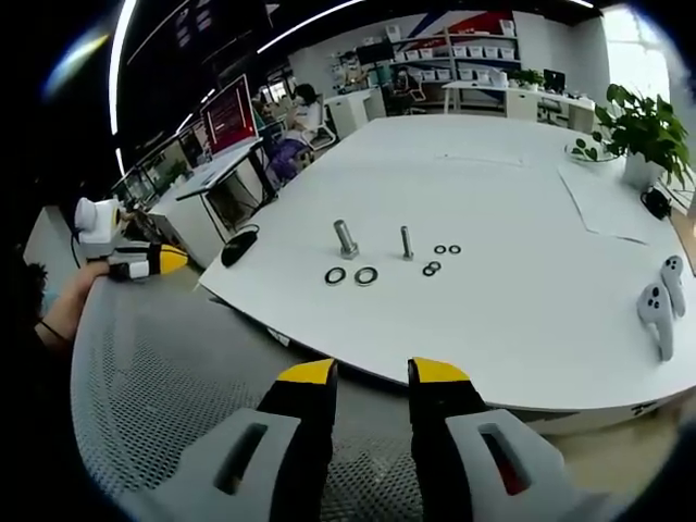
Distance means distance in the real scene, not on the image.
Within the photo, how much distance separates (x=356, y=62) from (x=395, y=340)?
5.170 meters

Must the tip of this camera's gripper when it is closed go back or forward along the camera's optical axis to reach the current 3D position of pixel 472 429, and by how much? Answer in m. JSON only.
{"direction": "back", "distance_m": 0.078}

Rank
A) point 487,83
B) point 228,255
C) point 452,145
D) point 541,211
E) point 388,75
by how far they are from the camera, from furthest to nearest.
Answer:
1. point 388,75
2. point 487,83
3. point 452,145
4. point 228,255
5. point 541,211

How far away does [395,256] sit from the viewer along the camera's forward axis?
369mm

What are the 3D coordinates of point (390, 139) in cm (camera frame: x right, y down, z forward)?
(10.8, -45.8, 79.1)

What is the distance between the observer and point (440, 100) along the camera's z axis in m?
3.711

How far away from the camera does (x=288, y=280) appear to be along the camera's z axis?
39.6cm

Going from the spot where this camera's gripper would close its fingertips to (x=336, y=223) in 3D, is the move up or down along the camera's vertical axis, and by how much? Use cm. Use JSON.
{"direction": "up", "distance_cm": 11.1}

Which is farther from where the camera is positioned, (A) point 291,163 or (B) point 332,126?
(B) point 332,126

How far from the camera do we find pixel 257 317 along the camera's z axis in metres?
0.352

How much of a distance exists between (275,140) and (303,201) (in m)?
2.060

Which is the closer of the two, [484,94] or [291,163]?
[291,163]

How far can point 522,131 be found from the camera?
655 millimetres

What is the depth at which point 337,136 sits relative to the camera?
130.17 inches

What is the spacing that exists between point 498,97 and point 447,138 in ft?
13.379

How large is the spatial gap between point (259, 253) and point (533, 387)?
547 mm

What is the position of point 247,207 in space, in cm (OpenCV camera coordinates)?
(-127.9, -58.1, 228.0)

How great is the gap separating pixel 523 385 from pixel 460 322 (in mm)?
117

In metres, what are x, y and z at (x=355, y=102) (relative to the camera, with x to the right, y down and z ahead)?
(-0.117, -2.435, 2.970)

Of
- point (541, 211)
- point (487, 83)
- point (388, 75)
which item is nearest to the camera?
point (541, 211)

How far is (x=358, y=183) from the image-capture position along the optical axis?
1.915 feet

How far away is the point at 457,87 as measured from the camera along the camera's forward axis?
2004mm

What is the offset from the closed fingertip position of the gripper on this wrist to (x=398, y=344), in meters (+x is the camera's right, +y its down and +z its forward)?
(0.033, 0.048, 0.138)

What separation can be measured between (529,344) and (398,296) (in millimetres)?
190

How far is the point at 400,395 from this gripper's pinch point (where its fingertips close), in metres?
0.150

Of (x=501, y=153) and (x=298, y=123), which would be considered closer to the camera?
(x=501, y=153)

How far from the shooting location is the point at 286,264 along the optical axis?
42.7 centimetres
